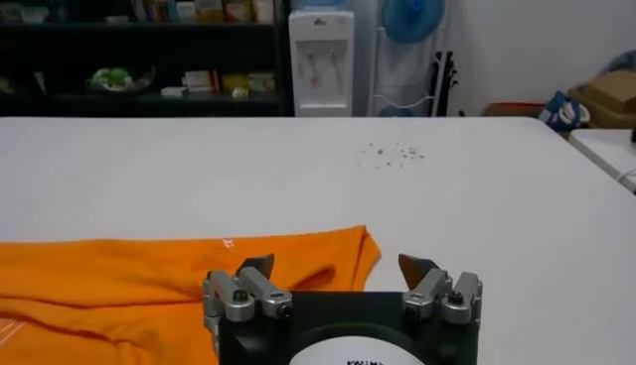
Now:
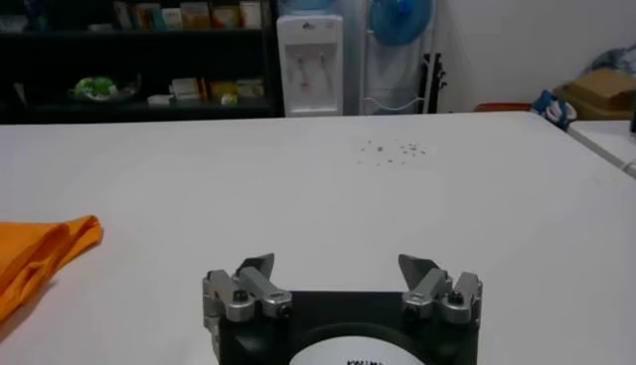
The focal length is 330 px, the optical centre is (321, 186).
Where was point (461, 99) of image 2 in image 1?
[472, 98]
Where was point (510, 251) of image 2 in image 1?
[495, 258]
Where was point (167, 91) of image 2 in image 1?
[180, 83]
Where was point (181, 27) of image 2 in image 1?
[194, 20]
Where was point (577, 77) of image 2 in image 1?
[594, 79]
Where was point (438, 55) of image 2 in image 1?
[450, 53]
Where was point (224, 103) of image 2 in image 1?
[235, 96]
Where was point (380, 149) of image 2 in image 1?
[380, 152]
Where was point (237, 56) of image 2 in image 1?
[249, 49]
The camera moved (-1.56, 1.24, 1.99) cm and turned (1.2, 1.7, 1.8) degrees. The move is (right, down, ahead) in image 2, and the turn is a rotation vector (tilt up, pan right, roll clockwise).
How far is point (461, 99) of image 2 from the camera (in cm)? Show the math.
In image 1: (472, 98)
Lens distortion: small
Corrected for the turn = (472, 98) rotated by (-1.2, -1.7, -1.8) degrees = (457, 102)
Disparity in x = 457 - 461 = -4 px, too small to triangulate
Depth ≈ 195.3 cm
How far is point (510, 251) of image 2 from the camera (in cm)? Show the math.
In image 1: (495, 258)
Lens distortion: small
Corrected for the turn = (495, 258) rotated by (-1.2, -1.7, -1.8) degrees = (486, 259)
Disparity in x = 486 - 510 = -24 px
Pixels from centre = 486 - 321 = 165 px
Depth = (focal length * move right - pixels from centre * move ahead) / disparity = (330 * (-1.56) - 165 * 1.99) / (-24) = (-514.8 - 328.35) / (-24) = -843.15 / (-24) = 35.1 cm
